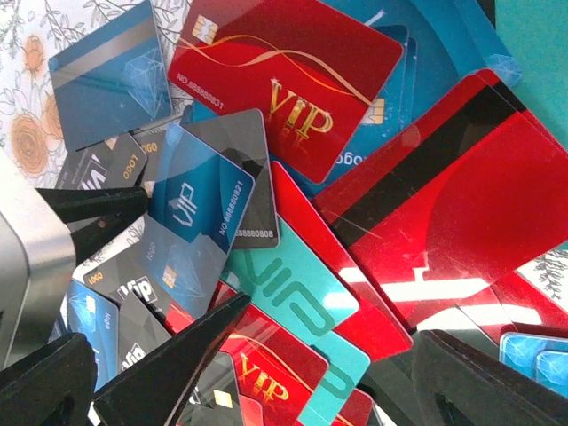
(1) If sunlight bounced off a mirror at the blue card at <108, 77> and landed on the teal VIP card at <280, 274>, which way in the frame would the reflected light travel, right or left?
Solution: right
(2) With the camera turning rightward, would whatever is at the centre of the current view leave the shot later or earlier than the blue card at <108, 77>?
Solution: later
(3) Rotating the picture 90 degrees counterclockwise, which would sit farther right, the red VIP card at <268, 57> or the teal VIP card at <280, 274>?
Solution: the teal VIP card
